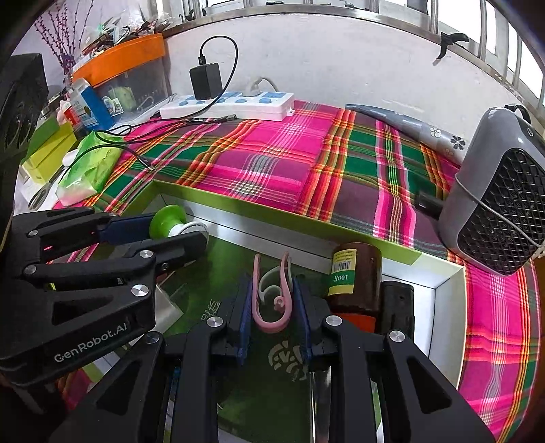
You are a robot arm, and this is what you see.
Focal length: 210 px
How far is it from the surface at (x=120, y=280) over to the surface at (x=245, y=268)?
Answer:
about 8.3 centimetres
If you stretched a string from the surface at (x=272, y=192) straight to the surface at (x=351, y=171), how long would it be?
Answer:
about 8.6 centimetres
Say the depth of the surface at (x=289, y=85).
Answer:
about 40.6 centimetres
